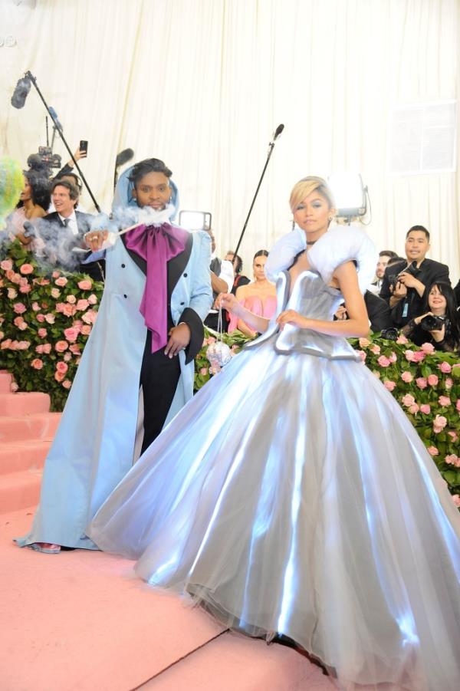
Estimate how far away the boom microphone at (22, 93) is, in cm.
639.1
